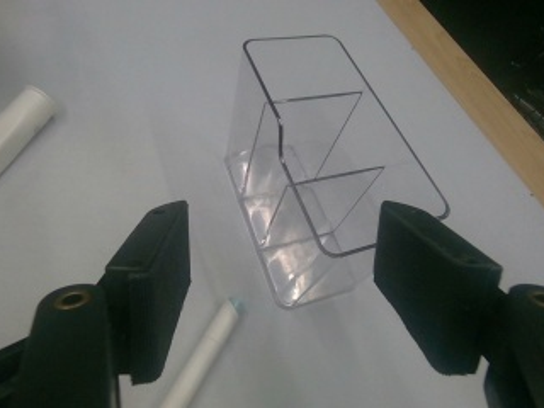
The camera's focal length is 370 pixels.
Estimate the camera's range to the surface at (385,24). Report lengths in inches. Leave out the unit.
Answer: 17.2
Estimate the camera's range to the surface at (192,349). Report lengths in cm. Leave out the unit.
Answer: 20.9
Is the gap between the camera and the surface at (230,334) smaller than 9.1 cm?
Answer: Nope
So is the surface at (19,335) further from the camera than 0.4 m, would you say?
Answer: Nope
